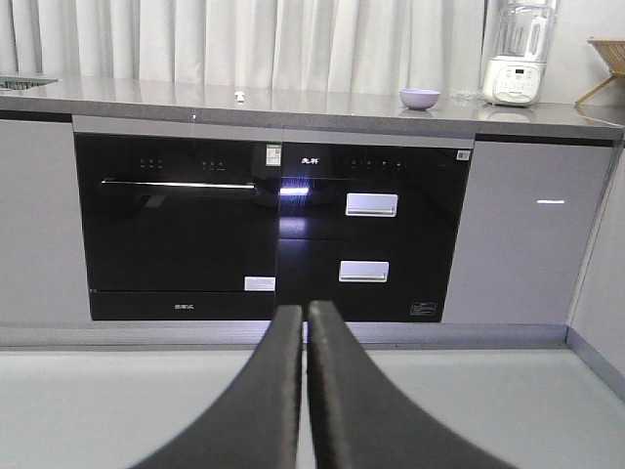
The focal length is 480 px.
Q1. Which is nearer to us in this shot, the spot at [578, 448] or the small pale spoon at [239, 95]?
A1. The closer one is the spot at [578, 448].

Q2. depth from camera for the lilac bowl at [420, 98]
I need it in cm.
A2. 154.6 cm.

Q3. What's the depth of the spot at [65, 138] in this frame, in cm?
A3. Its depth is about 136.3 cm.

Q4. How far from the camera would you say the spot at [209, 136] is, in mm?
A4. Around 1404 mm.

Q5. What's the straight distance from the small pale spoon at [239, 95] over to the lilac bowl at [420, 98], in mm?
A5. My estimate is 584 mm.

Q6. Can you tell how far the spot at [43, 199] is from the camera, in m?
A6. Somewhere near 1.422 m.

